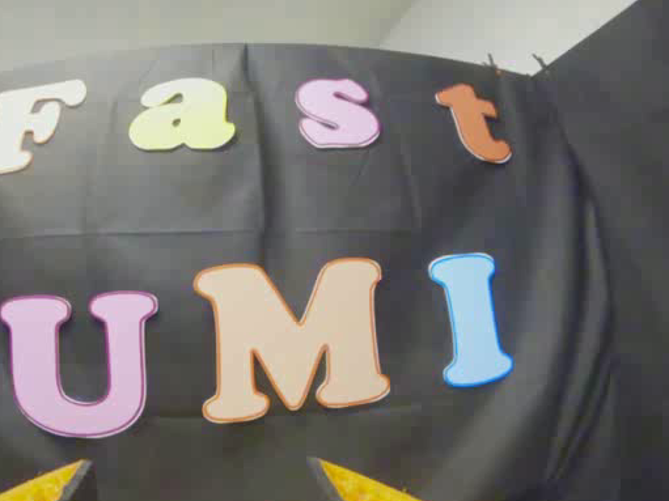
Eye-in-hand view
Prompt: How far does the point at (466,233) lie from the point of view of this shot?
Response: The camera depth at the point at (466,233) is 90.1 centimeters.

Prompt: hey which is further back, the point at (468,192) or the point at (147,233)
Response: Of the pair the point at (468,192) and the point at (147,233), the one farther out is the point at (468,192).

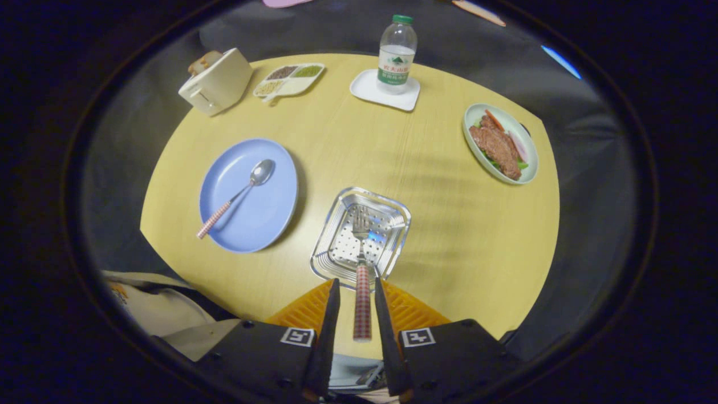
Prompt: How far does the point at (236,150) lie from the point of view of this shot?
Response: The camera depth at the point at (236,150) is 28.4 centimeters.

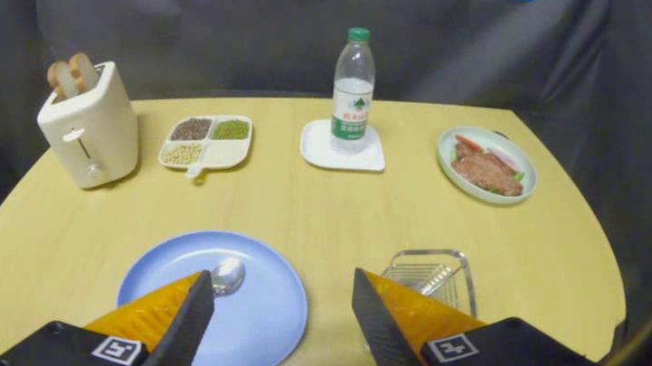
Prompt: How far does the point at (532,239) lie from the point of view of this shot?
Response: The camera depth at the point at (532,239) is 38.3 centimeters.

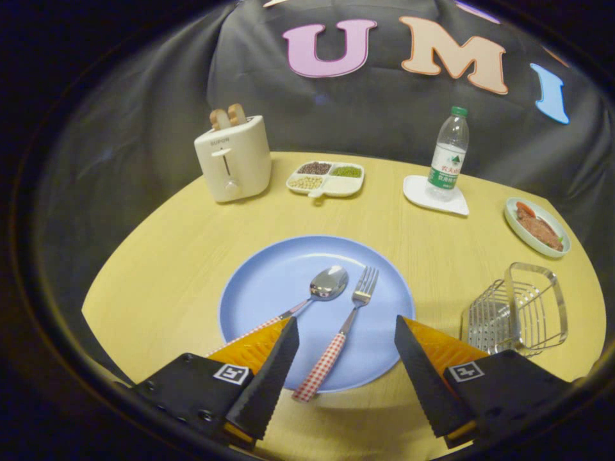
Prompt: How far does the point at (289,200) lie from the point of view of this shot?
Response: The camera depth at the point at (289,200) is 41.5 centimeters.

